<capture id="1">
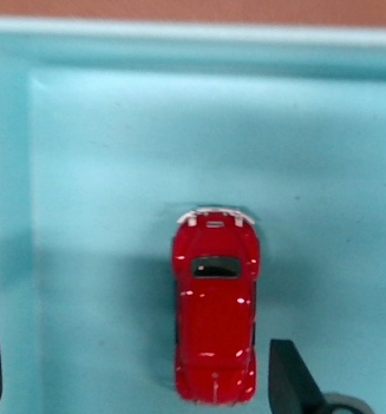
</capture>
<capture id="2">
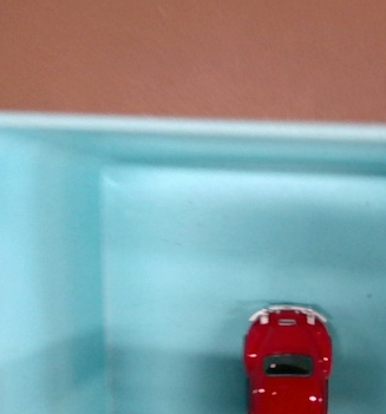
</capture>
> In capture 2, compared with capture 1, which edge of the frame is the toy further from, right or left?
left
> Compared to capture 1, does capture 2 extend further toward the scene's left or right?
left
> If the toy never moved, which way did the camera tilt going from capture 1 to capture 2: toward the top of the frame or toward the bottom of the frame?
toward the top of the frame
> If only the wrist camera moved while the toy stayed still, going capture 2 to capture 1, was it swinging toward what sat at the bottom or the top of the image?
the bottom
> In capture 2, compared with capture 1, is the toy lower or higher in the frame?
lower
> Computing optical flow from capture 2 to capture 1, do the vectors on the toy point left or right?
left
